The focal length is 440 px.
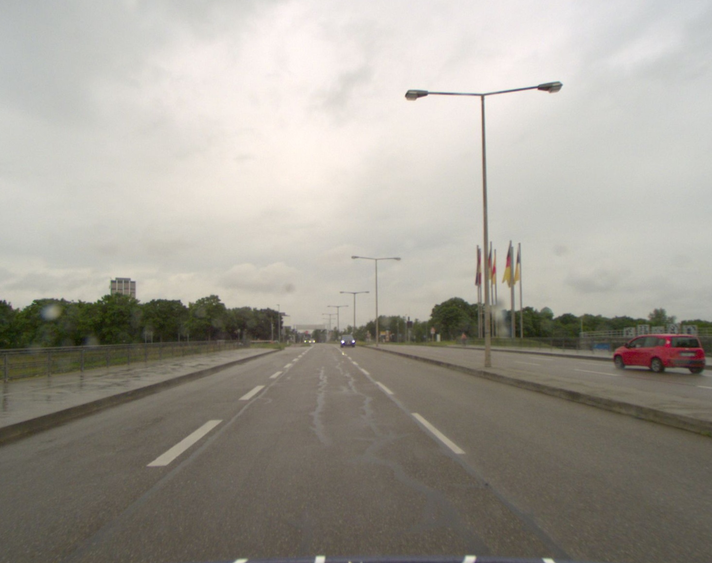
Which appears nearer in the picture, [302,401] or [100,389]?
[302,401]

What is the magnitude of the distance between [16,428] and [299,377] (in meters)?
10.9

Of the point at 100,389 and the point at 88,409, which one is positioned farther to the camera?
the point at 100,389

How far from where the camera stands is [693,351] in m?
16.3

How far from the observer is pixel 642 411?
25.9 feet

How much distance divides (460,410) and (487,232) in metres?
9.05

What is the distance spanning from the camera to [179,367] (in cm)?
2085

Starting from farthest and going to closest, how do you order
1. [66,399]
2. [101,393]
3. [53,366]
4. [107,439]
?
[53,366] > [101,393] > [66,399] > [107,439]

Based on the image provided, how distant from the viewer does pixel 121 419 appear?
908 centimetres

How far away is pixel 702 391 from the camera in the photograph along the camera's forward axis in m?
13.3

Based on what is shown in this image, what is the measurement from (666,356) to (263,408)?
15.5 metres

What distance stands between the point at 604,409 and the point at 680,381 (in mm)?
9645

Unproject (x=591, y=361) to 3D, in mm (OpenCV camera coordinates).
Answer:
(15090, 5257, 29665)

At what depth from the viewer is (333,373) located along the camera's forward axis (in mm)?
19841

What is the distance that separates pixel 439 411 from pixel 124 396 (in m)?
8.22

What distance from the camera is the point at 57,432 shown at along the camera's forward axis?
794cm

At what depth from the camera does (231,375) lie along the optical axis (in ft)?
62.8

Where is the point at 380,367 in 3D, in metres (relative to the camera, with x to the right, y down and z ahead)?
(1.13, 4.38, 22.37)

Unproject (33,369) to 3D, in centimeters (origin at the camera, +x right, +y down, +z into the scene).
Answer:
(-1095, 291, 1392)

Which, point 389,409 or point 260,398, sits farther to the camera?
point 260,398

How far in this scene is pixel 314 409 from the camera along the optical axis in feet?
32.4

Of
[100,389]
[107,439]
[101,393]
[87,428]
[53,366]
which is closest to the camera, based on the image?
[107,439]

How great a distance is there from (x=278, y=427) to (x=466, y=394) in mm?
5717
